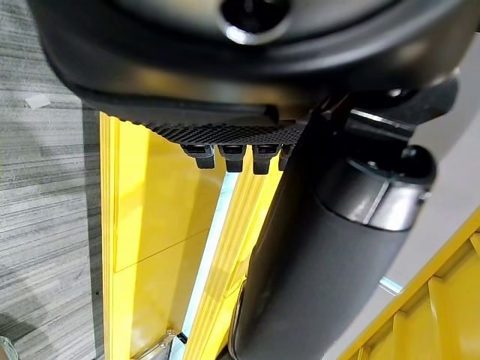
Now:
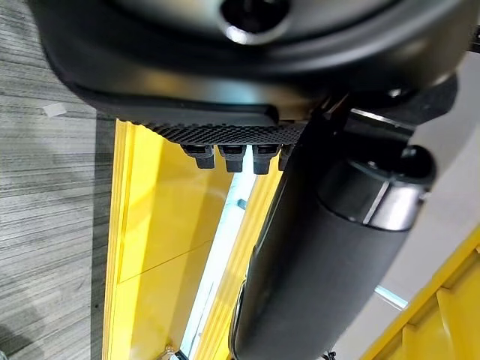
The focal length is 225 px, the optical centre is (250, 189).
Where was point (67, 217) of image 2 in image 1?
[61, 209]
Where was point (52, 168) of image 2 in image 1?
[40, 161]
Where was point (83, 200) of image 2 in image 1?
[75, 192]
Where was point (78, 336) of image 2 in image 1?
[81, 321]
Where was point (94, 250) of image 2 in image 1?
[90, 240]
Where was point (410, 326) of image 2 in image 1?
[401, 313]
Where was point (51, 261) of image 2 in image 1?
[48, 251]
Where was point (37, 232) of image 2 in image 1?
[31, 224]
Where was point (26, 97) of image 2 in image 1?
[7, 89]
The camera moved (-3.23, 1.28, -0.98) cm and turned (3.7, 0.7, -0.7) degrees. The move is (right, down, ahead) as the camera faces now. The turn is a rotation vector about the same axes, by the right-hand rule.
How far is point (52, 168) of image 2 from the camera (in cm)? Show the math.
Match in image 1: (40, 161)
Lens distortion: small
Without the rotation = (40, 161) rotated by (-3.7, -0.7, 0.7) degrees = (36, 173)
Shift in x = 36 - 52 = -16 px
Pixels from centre = 36 - 250 = -214 px
Depth = (focal length * move right - pixels from centre * move ahead) / shift = (225 * (-3.23) - (-214) * (-0.98)) / (-16) = (-726.75 - 209.72) / (-16) = -936.47 / (-16) = 58.5 cm
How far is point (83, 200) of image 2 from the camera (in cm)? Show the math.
Match in image 1: (75, 192)
Lens distortion: small
Without the rotation = (75, 192) rotated by (-3.7, -0.7, 0.7) degrees = (70, 204)
Shift in x = 70 - 83 = -13 px
Pixels from centre = 70 - 250 = -180 px
Depth = (focal length * move right - pixels from centre * move ahead) / shift = (225 * (-3.23) - (-180) * (-0.98)) / (-13) = (-726.75 - 176.4) / (-13) = -903.15 / (-13) = 69.5 cm
